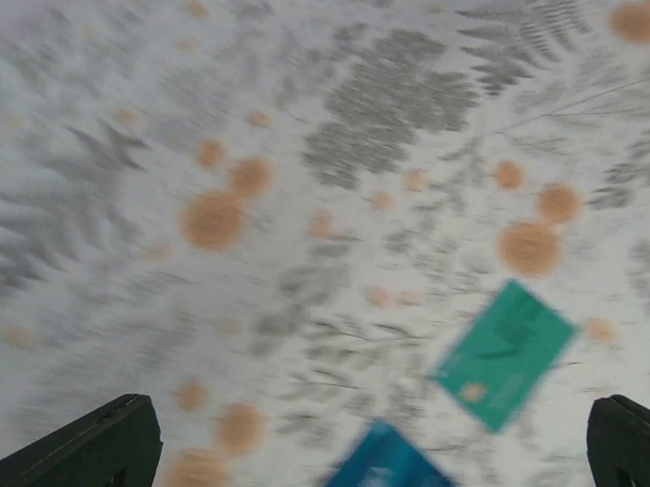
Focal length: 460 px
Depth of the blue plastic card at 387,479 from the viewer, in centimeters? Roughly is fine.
27
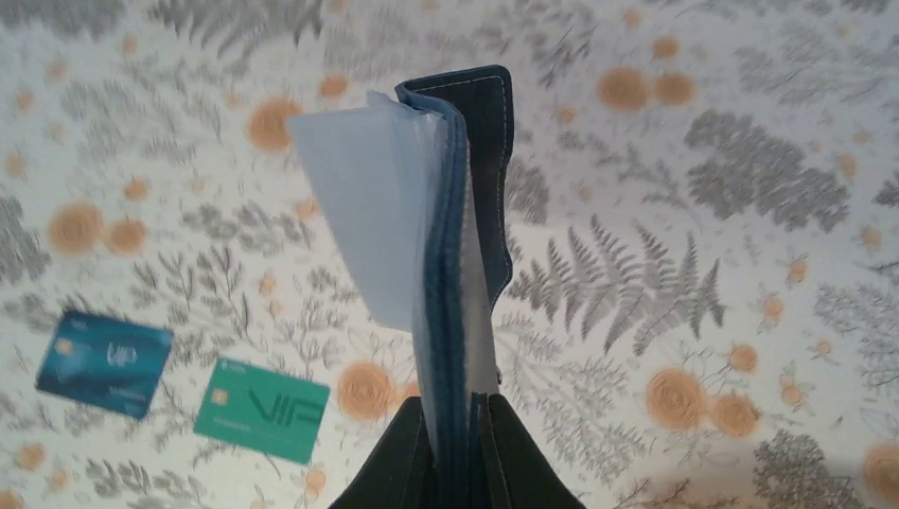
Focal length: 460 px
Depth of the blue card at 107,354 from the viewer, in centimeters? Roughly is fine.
32
